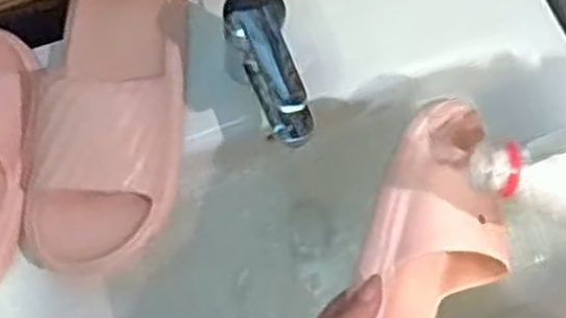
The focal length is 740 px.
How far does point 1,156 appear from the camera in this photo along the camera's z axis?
577mm

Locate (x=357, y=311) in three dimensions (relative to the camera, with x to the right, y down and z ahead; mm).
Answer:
(44, 91, 435)

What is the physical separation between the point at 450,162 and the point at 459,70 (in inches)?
8.86

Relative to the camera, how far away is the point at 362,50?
701 mm

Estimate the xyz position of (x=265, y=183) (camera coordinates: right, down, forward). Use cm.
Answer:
(-1.6, 2.2, 65.8)

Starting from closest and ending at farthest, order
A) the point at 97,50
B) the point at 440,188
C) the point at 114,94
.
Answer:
the point at 440,188
the point at 114,94
the point at 97,50

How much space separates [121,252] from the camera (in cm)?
57.3

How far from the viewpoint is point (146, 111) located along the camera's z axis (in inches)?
22.63

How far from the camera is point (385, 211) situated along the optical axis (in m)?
0.47

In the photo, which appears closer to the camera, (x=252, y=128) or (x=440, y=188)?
(x=440, y=188)

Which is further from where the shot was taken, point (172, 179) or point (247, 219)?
point (247, 219)

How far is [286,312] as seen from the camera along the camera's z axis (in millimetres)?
631

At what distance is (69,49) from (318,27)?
8.96 inches

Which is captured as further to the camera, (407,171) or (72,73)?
(72,73)

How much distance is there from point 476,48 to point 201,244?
305mm

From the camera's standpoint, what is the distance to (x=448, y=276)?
1.669 feet

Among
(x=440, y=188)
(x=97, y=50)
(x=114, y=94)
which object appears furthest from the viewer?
(x=97, y=50)

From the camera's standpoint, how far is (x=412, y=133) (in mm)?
483

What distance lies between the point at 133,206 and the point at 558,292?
36.1cm

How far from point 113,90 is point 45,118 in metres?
0.05

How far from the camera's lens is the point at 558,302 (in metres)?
0.62

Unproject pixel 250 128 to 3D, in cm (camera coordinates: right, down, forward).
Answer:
(-2.9, -2.7, 66.0)

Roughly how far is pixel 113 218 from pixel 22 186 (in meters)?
0.08
